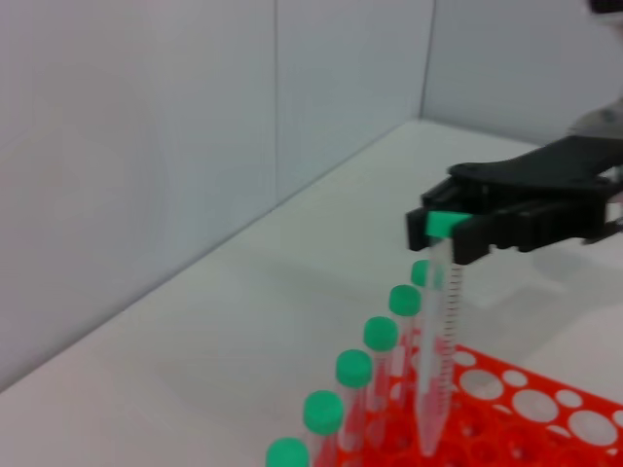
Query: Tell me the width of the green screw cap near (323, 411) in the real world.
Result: Approximately 2.0 centimeters.
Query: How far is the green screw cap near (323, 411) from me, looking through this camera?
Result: Roughly 30.8 centimeters from the viewpoint.
